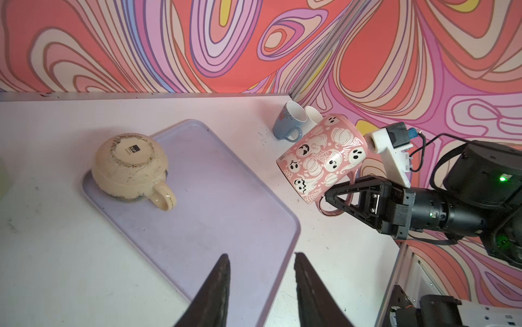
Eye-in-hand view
### From the camera's view, is it untrue that the pink ghost-print mug at (x=327, y=156) is not to the left of the cream mug at (x=131, y=162)?
No.

### If this photo were mirrored horizontally, on which side of the cream mug at (x=131, y=162) would the gripper appear, left or right?
Left.

